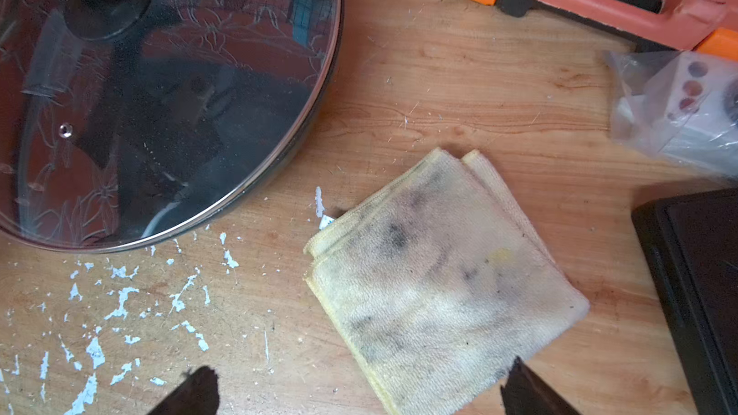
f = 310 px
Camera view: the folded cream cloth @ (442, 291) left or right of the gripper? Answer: right
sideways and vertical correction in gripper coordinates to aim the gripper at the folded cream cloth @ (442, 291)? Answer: 2.3 in right, 2.8 in down
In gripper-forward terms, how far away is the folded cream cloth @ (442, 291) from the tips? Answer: roughly 4.8 in
